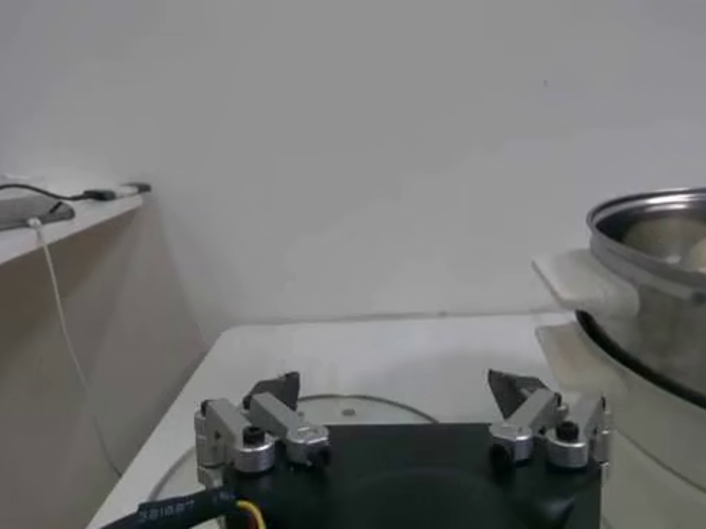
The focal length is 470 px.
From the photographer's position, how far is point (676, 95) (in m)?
0.58

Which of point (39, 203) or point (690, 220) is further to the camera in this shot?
point (39, 203)

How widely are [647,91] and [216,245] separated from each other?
0.62 meters

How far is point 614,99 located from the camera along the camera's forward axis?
0.59 metres

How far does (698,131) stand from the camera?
595mm

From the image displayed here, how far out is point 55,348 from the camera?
774mm

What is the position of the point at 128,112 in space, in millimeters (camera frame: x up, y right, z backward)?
(205, -304, -650)

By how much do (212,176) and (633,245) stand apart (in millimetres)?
527

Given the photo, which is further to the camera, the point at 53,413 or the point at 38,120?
the point at 53,413

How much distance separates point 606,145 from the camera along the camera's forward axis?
2.009 ft

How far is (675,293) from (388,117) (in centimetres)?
45.1

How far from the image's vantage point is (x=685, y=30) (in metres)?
0.56

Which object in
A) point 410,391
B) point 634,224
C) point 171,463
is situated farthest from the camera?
point 410,391

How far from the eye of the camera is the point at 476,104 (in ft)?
2.00

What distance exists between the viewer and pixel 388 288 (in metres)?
0.70

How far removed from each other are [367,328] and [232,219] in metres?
0.25

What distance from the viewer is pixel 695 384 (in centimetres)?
24.6

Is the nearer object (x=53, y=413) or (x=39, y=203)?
(x=39, y=203)

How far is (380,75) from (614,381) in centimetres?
46.8

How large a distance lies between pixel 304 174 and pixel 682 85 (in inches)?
19.73

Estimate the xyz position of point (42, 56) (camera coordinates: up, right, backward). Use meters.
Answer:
(0.273, -0.409, -0.635)

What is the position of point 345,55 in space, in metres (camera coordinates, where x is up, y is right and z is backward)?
(0.266, -0.009, -0.604)

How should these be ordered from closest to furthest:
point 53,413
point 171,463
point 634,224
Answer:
point 634,224
point 171,463
point 53,413
